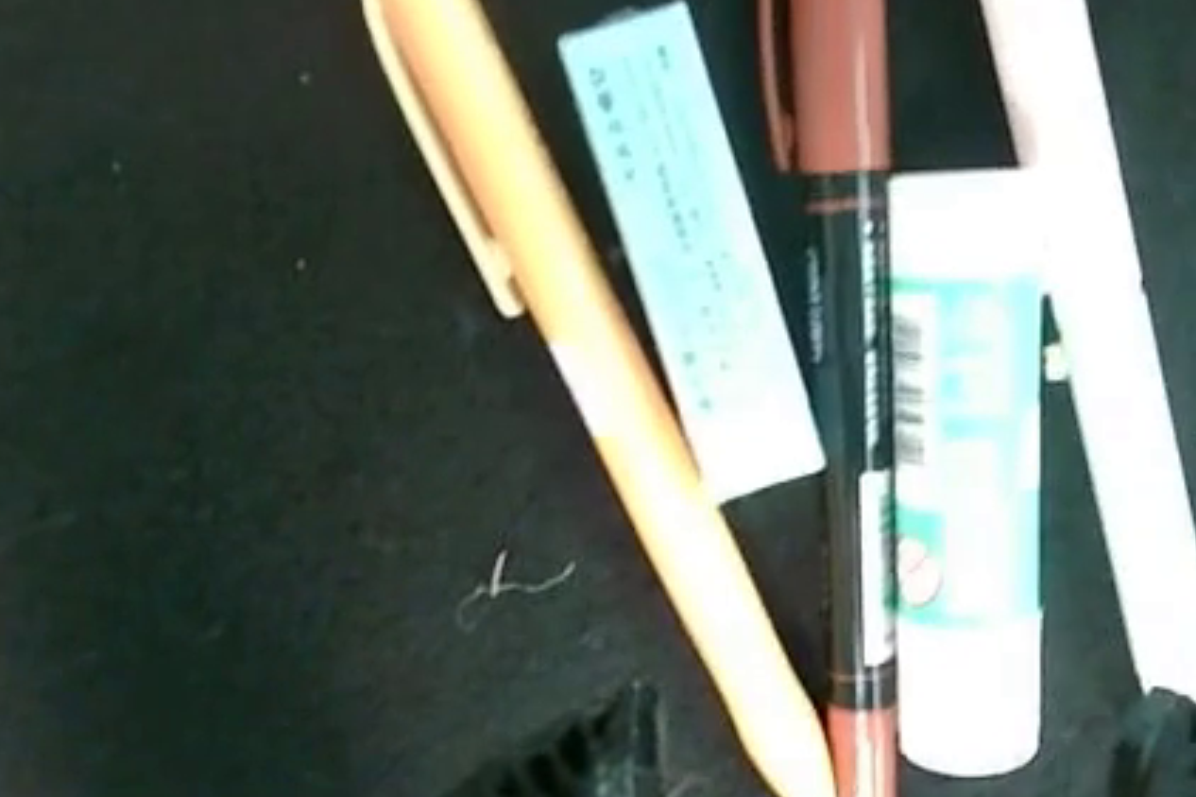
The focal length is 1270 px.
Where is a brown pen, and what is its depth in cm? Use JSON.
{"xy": [834, 276], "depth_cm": 17.3}
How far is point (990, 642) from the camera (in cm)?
18.1
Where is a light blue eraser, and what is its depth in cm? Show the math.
Position in the image: (690, 245)
Endpoints: (619, 15), (766, 486)
Size in pixels = √((766 - 619)² + (486 - 15)²) = 493 px
Real size ≈ 6.6 cm
Depth = focal length × real size / size in pixels = 1270 × 6.6 / 493 = 17.0 cm
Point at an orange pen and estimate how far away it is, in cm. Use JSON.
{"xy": [571, 299], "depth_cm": 16.8}
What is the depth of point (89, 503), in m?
0.174
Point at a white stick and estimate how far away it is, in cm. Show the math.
Position in the image: (1095, 276)
Endpoints: (1051, 291), (1139, 273)
Size in pixels = √((1139 - 1051)² + (291 - 273)²) = 90 px
Real size ≈ 1.3 cm
Depth = focal length × real size / size in pixels = 1270 × 1.3 / 90 = 18.3 cm
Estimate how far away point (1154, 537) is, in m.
0.196
